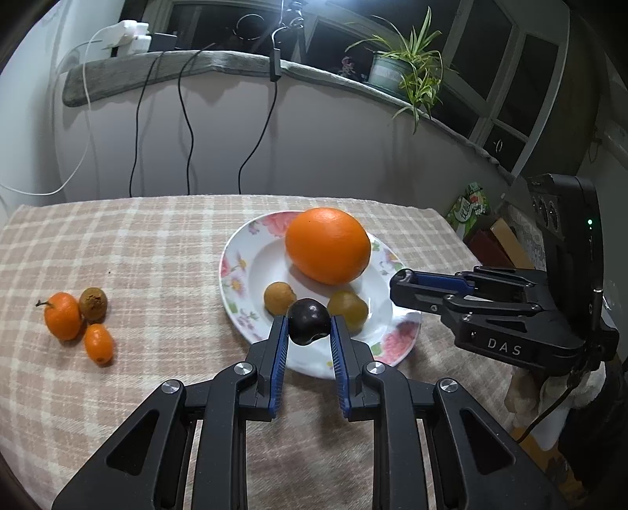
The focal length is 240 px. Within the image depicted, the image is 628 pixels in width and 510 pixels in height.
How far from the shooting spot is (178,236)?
22.3 centimetres

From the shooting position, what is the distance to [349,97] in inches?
16.05

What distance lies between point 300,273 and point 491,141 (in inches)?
90.21

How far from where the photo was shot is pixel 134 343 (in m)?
0.135

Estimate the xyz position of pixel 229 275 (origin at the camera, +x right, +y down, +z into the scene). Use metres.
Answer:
(-0.059, 0.011, 0.171)

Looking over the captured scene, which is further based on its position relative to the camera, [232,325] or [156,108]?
[156,108]

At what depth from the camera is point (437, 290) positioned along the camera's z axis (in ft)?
0.483

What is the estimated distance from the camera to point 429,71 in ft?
1.157

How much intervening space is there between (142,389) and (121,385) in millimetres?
17

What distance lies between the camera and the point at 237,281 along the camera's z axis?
17.6cm

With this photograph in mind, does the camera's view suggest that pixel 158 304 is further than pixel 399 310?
No

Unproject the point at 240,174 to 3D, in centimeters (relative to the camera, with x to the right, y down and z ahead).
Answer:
(-14.4, -17.9, 46.5)

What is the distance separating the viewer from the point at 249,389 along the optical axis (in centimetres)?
7.0

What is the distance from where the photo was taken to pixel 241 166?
1.486ft

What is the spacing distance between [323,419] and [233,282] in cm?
11.7

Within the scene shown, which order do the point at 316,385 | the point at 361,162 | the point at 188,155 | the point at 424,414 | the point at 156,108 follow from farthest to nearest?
the point at 361,162 > the point at 188,155 > the point at 156,108 > the point at 316,385 > the point at 424,414

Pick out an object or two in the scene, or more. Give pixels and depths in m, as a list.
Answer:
- checked cloth (156, 243): 0.208 m
- plate (235, 274): 0.178 m
- yellowish fruit (347, 308): 0.181 m
- big orange (327, 244): 0.189 m
- dark round fruit (308, 321): 0.113 m
- brown fruit (278, 297): 0.179 m

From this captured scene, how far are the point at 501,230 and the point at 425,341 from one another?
70.6cm
